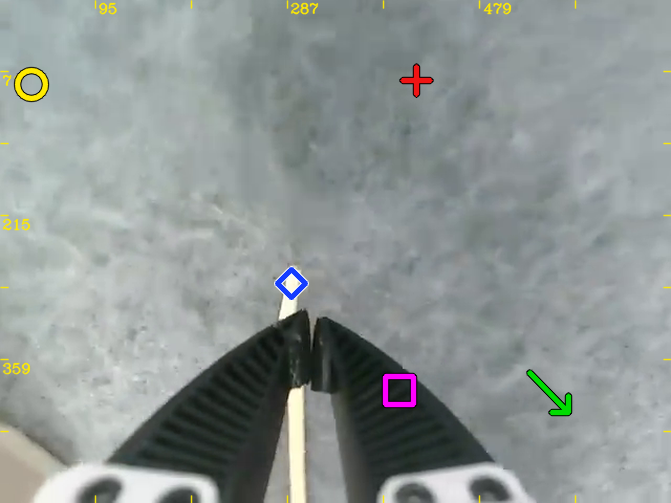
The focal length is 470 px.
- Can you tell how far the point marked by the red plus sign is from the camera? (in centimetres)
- 14.6 centimetres
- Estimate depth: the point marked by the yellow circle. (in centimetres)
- 15.4 centimetres
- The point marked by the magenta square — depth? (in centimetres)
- 10.1 centimetres
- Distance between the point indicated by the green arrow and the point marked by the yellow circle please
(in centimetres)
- 21.7 centimetres
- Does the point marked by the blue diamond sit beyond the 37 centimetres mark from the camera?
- no
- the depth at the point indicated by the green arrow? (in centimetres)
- 17.4 centimetres
